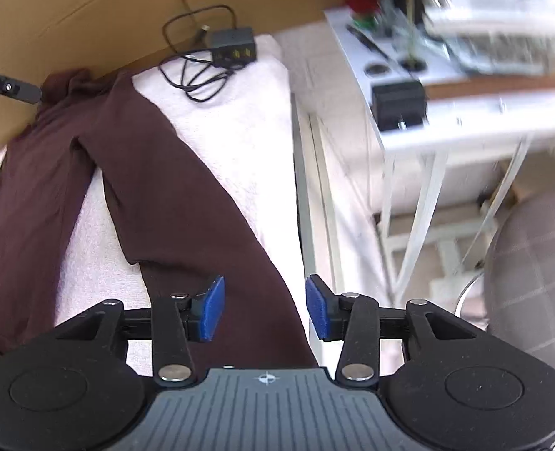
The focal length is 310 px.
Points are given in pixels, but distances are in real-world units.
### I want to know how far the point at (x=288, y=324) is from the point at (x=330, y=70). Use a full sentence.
The segment joining the point at (x=288, y=324) and the point at (x=330, y=70) has a length of 18 inches.

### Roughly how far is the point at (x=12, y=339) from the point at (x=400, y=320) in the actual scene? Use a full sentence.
Taking depth into account, the point at (x=12, y=339) and the point at (x=400, y=320) are 15 inches apart.

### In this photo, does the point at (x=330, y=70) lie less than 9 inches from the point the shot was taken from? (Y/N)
N.

